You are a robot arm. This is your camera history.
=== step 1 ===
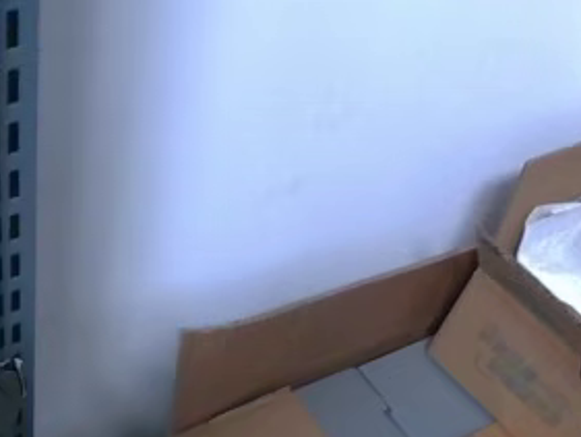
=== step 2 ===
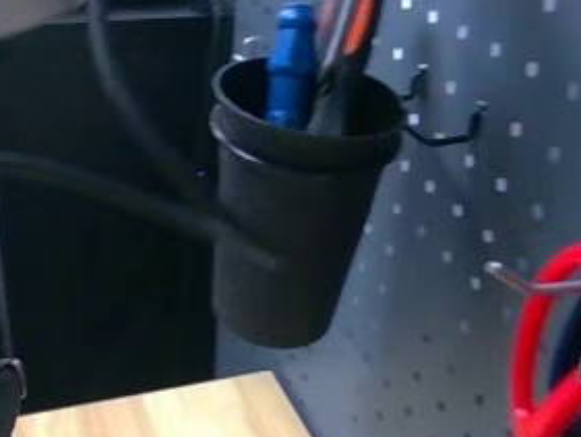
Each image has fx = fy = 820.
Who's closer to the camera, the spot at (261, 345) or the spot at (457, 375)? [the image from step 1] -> The spot at (261, 345), by the look of it.
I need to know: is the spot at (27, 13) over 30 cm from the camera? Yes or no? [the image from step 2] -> No.
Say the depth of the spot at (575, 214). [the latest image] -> It's 30.2 cm away.
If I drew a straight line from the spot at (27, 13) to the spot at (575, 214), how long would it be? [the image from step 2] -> roughly 19.8 cm
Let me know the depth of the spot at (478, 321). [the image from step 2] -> Its depth is about 36.3 cm.
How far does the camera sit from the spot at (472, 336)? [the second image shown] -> Its depth is about 36.9 cm.
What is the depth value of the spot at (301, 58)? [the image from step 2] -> Roughly 32.6 cm.
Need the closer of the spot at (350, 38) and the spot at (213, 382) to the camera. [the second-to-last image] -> It's the spot at (350, 38).
